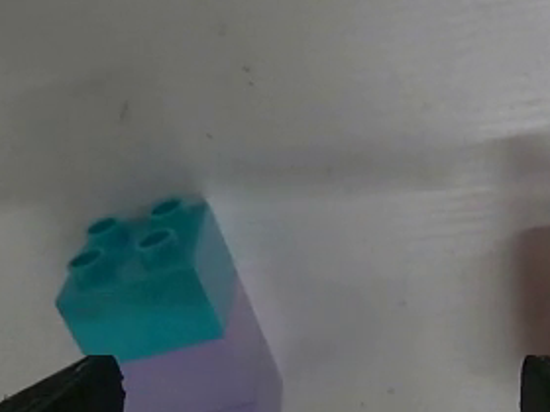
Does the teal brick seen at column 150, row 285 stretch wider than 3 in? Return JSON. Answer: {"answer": false}
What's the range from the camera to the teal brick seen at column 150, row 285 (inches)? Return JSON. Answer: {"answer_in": 6}
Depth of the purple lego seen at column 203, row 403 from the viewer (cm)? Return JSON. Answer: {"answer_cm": 18}
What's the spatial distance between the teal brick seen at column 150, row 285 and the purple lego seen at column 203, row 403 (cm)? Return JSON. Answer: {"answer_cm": 3}
